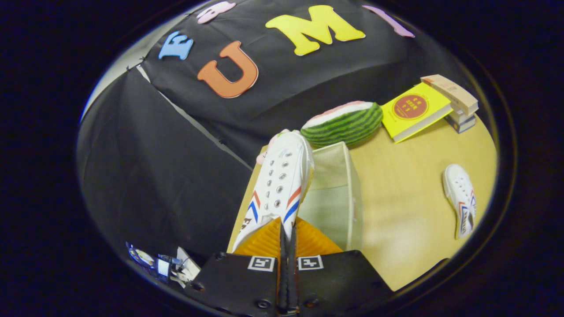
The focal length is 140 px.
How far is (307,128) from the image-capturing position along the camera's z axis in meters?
0.442

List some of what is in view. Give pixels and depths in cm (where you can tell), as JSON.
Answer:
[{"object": "white shoe", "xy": [282, 185], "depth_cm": 14.8}, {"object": "book", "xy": [414, 110]}, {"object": "watermelon slice", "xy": [346, 123], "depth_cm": 36.6}, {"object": "light wooden table", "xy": [409, 220]}, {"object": "box", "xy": [335, 193], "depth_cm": 35.2}]

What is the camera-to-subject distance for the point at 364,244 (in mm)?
214

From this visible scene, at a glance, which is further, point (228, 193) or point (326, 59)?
point (228, 193)

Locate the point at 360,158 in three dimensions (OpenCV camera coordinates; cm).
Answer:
(22.8, -0.5, 39.6)

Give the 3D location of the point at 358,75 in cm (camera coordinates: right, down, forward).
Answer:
(31.6, -42.2, 44.8)

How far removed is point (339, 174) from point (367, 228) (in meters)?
0.164

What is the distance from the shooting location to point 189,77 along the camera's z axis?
1.771ft

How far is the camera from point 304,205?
378 millimetres

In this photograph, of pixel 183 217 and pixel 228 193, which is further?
pixel 228 193

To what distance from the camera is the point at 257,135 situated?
2.689 feet

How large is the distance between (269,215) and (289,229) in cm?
2.8

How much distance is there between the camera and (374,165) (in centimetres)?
34.9

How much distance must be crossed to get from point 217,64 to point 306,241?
0.834m

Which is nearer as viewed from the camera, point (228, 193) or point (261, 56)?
point (261, 56)

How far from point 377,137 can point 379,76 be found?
0.358m

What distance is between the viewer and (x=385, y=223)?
220 mm

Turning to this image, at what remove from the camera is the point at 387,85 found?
1.420 ft
